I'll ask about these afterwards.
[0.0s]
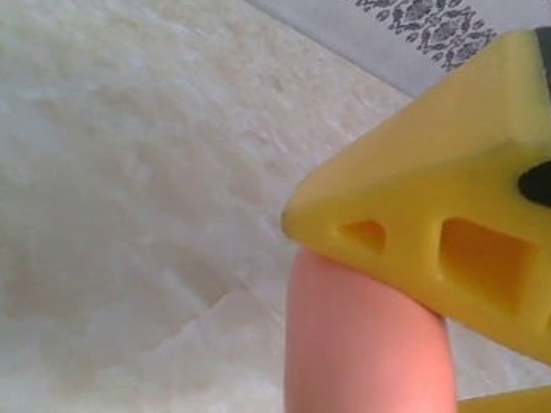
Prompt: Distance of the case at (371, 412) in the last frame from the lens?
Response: 64 mm

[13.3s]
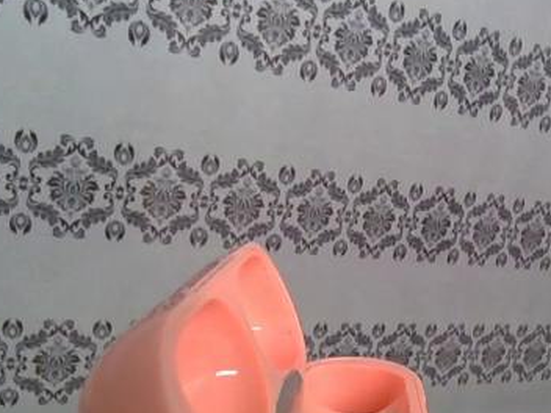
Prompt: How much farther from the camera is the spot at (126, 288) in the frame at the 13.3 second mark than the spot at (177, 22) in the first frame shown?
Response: 63 mm

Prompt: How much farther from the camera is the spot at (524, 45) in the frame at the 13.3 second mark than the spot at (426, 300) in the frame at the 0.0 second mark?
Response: 444 mm

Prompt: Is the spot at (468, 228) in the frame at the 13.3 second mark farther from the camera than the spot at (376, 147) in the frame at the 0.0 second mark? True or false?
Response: true

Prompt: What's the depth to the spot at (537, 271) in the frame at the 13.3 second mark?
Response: 600 mm

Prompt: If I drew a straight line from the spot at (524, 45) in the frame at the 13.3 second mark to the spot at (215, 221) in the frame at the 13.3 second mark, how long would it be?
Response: 299 mm

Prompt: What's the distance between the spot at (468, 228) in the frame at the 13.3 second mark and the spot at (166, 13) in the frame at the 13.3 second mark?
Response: 316 mm

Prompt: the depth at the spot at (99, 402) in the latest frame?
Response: 58 mm

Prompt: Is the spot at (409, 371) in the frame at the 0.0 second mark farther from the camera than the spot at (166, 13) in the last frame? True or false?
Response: false

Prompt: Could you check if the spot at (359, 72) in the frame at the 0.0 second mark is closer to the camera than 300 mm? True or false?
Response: false

